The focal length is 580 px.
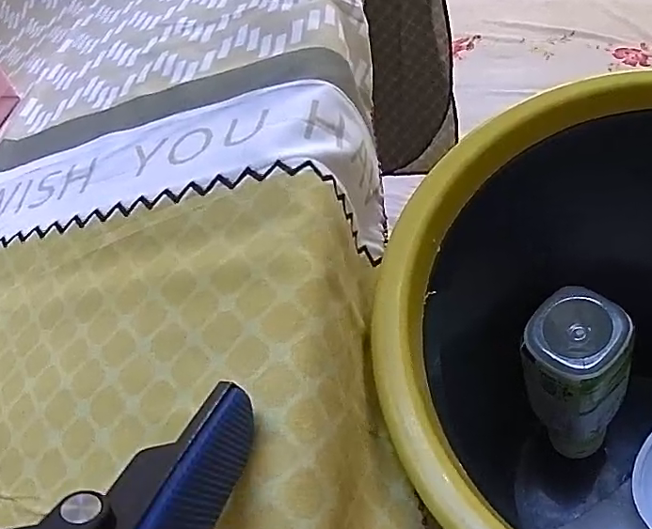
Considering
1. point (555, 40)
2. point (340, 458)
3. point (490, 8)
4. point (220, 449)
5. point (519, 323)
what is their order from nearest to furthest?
point (220, 449)
point (340, 458)
point (519, 323)
point (555, 40)
point (490, 8)

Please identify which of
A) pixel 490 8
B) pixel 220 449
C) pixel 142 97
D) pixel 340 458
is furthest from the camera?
pixel 490 8

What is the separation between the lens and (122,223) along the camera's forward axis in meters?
0.187

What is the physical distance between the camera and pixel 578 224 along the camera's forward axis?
25.8cm

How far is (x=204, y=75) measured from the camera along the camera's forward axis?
0.232 m

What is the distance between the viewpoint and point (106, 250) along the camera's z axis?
0.181 meters

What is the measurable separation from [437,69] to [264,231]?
39.5cm

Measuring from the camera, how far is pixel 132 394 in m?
0.143

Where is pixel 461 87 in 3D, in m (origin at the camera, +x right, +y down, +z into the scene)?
(0.241, -0.325, 1.006)

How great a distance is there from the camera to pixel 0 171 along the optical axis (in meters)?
0.242

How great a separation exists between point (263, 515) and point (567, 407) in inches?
8.43

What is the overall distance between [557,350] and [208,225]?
18.0 centimetres

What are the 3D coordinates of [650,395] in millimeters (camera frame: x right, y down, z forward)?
(214, 92, 338)

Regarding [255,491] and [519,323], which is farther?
[519,323]

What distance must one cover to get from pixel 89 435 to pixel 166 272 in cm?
5.3

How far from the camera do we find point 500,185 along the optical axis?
227 millimetres

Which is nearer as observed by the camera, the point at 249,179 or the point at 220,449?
the point at 220,449

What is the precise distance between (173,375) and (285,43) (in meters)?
0.147

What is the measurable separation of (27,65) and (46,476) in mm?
281

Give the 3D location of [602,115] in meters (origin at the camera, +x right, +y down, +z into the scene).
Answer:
(0.118, -0.066, 0.225)

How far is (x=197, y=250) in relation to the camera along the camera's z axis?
168mm

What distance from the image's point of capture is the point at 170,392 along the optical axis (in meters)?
0.140
